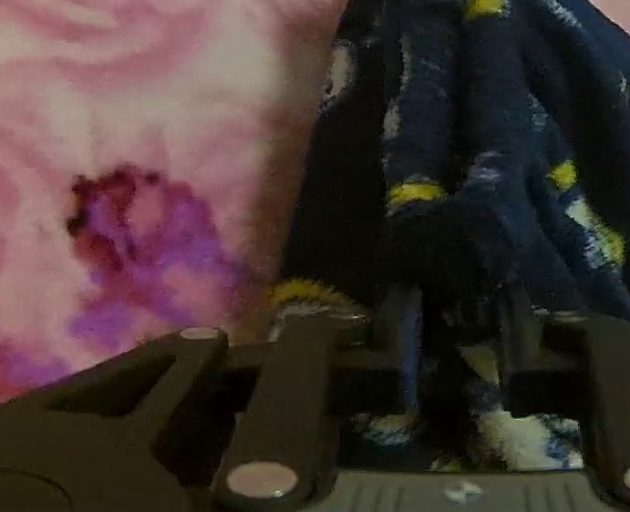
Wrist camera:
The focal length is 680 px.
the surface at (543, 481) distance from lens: 0.064 meters
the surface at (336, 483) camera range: 0.069 meters
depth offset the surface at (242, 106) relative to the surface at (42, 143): 0.052 meters
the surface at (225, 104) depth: 0.221 meters
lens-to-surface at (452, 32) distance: 0.179 meters
